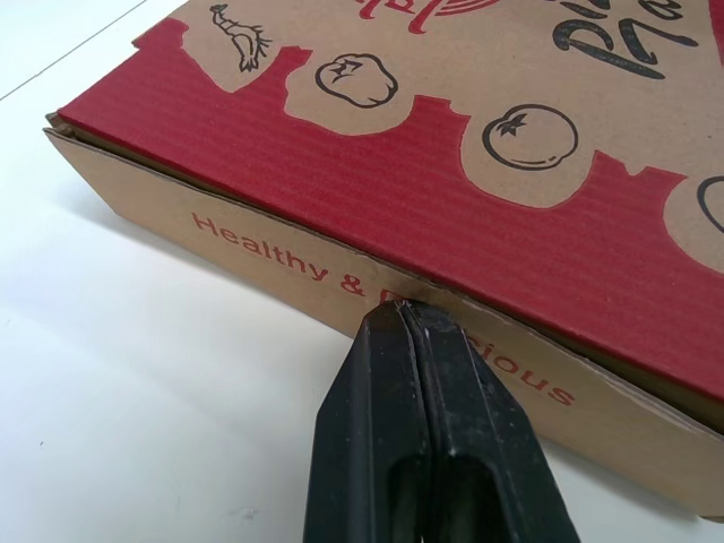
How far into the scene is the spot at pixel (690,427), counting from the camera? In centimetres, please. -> The spot at pixel (690,427) sits about 7.9 centimetres away.
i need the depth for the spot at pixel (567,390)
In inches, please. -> It's 3.6 inches away.
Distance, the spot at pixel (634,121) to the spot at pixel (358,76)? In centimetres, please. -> They're about 7.0 centimetres apart.
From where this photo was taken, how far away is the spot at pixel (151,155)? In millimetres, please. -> Depth: 109 millimetres.
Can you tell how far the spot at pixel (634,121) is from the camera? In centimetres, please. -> 10.7 centimetres from the camera.
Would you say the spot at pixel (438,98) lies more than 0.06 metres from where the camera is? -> yes
